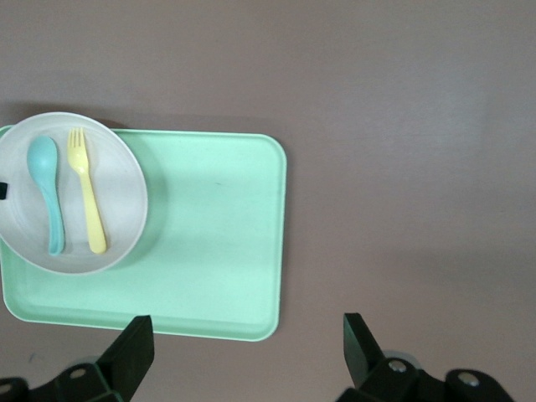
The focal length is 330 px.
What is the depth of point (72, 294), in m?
0.442
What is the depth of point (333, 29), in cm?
36.3
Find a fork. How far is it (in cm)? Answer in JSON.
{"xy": [88, 202], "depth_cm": 40.4}
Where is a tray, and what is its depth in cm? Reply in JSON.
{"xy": [219, 235], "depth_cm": 41.0}
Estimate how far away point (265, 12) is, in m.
0.366
